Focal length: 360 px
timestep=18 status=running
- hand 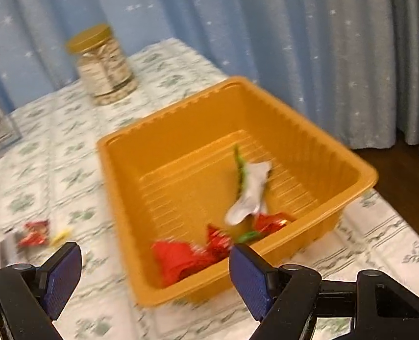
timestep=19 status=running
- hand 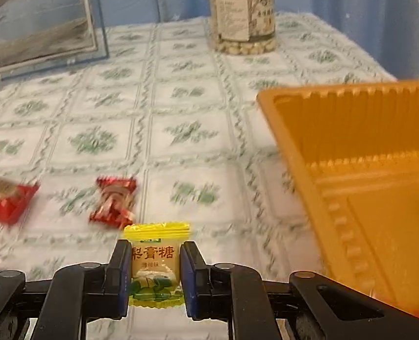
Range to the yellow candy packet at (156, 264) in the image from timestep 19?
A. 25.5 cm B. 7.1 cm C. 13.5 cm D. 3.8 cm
C
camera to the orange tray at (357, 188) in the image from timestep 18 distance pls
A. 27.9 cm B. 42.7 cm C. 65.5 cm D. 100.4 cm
A
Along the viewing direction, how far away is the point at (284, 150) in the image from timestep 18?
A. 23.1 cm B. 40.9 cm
B
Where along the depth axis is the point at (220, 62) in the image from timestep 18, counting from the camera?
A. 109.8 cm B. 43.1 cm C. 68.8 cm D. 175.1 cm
A
